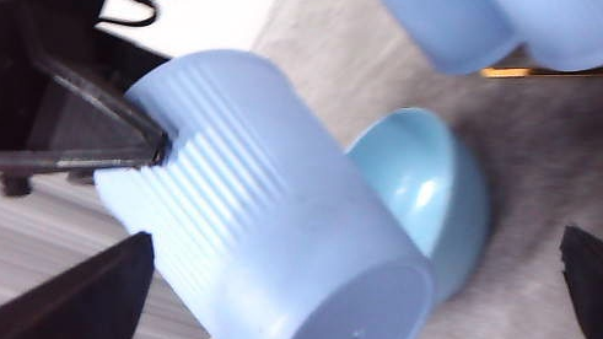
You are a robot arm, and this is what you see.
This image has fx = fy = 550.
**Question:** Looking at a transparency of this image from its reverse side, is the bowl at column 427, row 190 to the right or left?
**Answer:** left

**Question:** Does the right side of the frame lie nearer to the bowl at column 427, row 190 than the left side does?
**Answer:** yes

